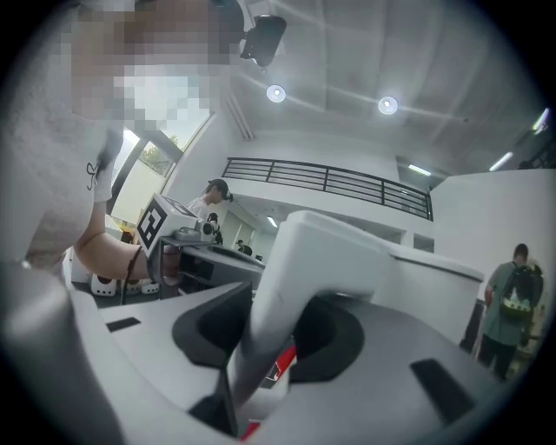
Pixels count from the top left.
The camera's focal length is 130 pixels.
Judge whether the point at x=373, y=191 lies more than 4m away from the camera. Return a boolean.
False
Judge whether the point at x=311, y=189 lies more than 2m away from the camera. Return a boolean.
True
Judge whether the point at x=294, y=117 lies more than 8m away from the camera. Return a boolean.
False
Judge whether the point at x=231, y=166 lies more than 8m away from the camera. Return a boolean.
False
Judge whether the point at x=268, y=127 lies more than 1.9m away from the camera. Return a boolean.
True
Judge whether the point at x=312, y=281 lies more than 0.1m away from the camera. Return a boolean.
False
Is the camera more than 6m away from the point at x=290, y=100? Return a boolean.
False
